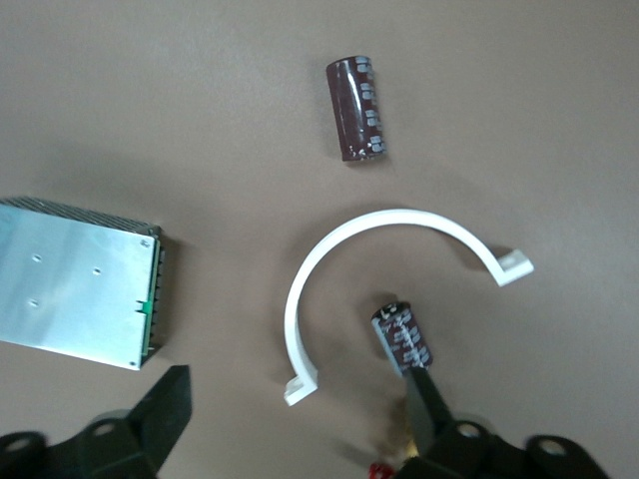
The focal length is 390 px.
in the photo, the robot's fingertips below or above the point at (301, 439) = above
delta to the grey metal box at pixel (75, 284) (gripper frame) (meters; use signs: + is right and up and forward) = [-0.158, 0.026, 0.099]
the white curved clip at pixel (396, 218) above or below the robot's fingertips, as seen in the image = above
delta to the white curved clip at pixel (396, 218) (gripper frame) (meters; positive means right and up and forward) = [0.060, 0.071, 0.105]
